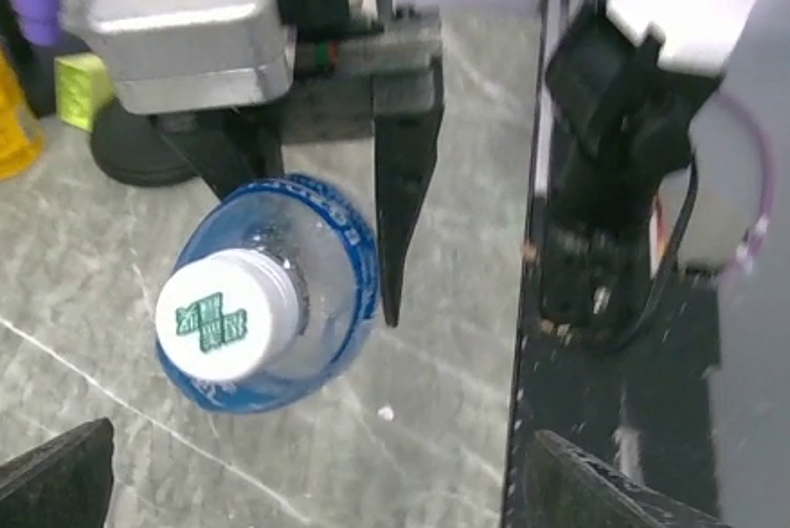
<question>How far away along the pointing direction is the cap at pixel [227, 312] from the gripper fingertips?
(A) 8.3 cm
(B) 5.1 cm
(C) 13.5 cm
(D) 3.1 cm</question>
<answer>D</answer>
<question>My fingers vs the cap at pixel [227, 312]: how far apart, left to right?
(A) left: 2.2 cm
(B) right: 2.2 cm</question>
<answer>A</answer>
